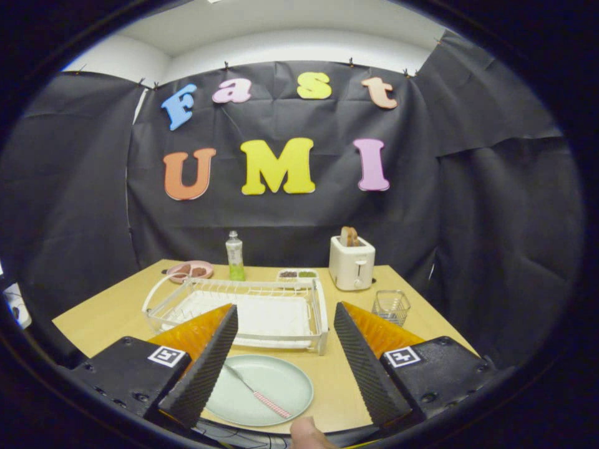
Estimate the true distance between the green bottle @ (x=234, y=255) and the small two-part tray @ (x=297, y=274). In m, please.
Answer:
approximately 0.266 meters
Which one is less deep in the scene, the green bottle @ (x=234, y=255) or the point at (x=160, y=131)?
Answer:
the green bottle @ (x=234, y=255)
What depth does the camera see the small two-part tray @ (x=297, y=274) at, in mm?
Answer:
approximately 795 millimeters
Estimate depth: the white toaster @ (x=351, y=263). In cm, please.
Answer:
approximately 62.2 centimeters
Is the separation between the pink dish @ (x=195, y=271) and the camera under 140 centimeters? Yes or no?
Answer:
yes
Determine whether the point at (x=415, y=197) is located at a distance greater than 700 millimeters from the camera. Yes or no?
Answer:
yes
